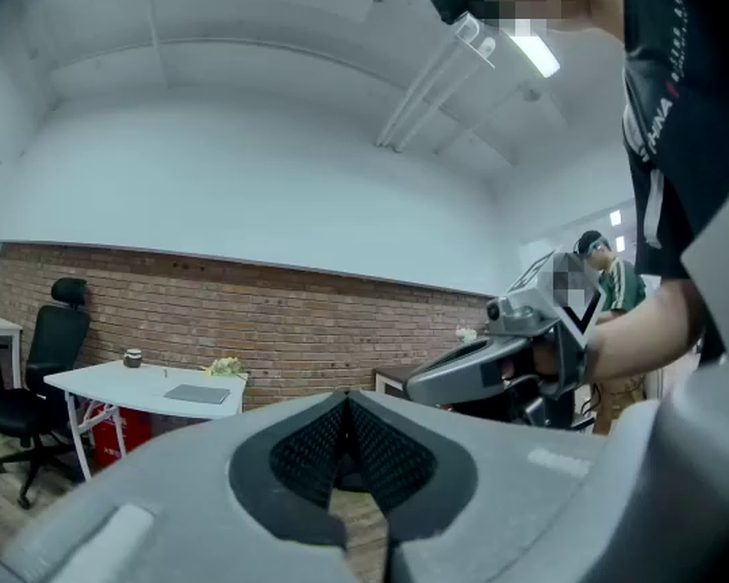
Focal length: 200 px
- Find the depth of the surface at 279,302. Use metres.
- 1.291 metres
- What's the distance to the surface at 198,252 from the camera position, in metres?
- 0.994 metres
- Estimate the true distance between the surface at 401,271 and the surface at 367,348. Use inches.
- 25.5 inches
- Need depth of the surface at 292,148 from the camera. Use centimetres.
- 137.7 centimetres
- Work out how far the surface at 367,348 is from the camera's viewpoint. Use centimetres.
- 150.5 centimetres
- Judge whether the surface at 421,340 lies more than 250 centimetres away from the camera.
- No
